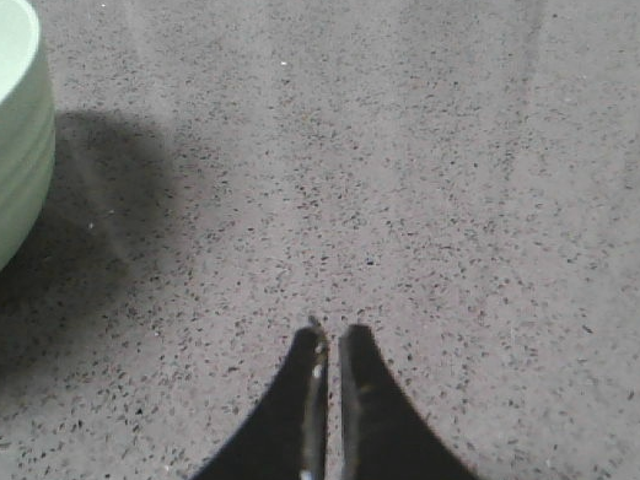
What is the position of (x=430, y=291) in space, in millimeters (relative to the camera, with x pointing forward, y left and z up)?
(248, -45, -21)

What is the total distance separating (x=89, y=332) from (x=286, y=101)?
6.99 inches

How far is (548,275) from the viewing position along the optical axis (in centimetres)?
25.0

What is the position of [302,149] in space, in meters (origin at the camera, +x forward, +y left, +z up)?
(0.322, 0.009, 0.049)

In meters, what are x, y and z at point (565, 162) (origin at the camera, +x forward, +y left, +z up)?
(0.299, -0.123, 0.039)

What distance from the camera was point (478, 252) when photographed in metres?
0.261

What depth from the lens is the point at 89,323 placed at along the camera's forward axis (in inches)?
9.82

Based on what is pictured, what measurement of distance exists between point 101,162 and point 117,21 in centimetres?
17.4

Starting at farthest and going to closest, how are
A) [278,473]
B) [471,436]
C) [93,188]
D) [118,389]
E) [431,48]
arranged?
[431,48] > [93,188] > [118,389] > [471,436] > [278,473]

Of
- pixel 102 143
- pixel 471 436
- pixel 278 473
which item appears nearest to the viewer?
pixel 278 473

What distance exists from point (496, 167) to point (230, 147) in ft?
0.464

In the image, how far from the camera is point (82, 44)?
1.381 feet

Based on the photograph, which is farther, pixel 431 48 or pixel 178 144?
pixel 431 48

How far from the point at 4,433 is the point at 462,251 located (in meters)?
0.189

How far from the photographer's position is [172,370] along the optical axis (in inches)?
9.12

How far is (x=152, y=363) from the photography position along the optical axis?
0.767 ft

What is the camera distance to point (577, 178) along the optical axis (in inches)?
11.43

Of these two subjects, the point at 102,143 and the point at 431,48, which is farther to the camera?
the point at 431,48

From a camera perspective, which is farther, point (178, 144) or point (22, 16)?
point (178, 144)

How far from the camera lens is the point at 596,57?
1.199 feet

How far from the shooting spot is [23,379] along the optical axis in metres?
0.233

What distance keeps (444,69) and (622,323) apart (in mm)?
197

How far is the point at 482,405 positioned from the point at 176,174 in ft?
0.619
